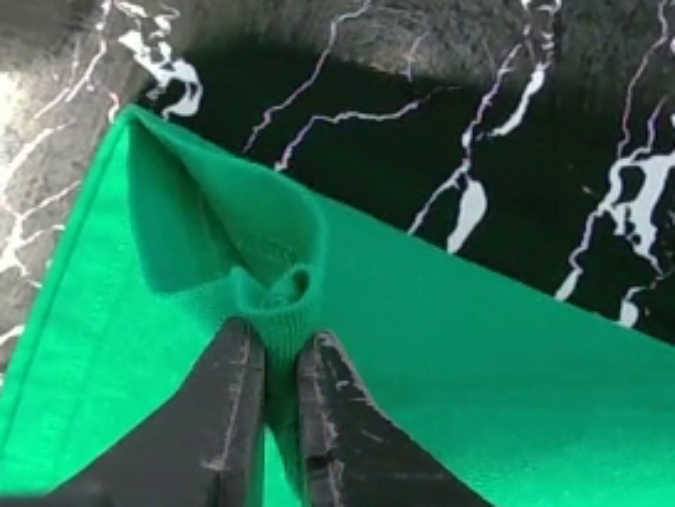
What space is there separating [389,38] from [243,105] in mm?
49

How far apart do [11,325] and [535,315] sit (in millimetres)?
172

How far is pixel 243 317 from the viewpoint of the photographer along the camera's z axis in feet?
0.459

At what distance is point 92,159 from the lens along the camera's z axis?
0.976 ft

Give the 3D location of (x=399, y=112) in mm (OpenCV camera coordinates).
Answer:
(19, -44, 302)

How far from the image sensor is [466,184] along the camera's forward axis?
1.026 ft

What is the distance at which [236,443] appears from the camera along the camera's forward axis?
0.097 meters

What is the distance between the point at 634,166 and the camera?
1.038ft

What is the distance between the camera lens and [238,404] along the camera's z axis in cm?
10.7

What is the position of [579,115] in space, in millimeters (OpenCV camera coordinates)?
(77, -44, 308)

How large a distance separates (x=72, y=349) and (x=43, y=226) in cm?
4.3

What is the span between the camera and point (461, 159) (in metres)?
0.310

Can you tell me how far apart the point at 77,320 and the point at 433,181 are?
0.125 metres

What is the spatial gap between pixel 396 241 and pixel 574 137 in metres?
0.066

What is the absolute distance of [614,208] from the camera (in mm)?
321

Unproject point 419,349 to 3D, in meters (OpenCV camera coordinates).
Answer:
(0.025, 0.030, 0.304)

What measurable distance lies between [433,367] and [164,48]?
12.9 cm

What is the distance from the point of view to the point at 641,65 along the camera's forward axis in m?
0.304
